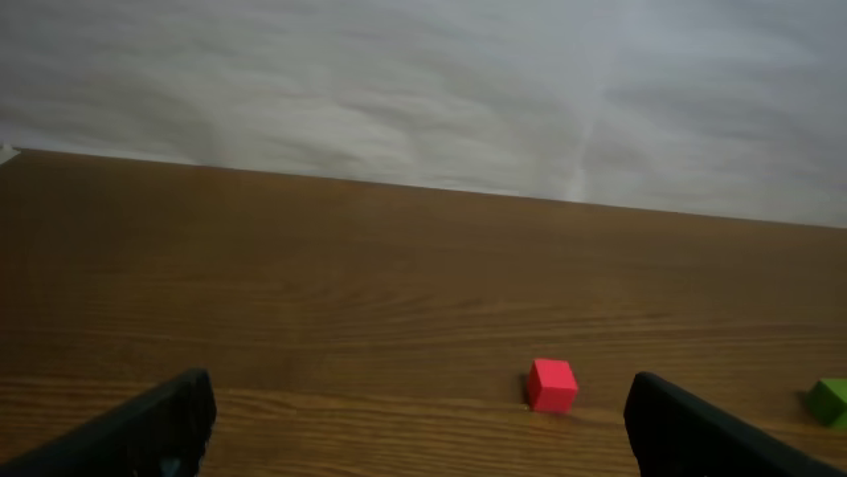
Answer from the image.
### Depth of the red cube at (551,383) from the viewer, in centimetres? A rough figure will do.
30 centimetres

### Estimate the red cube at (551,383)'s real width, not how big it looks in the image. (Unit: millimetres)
35 millimetres

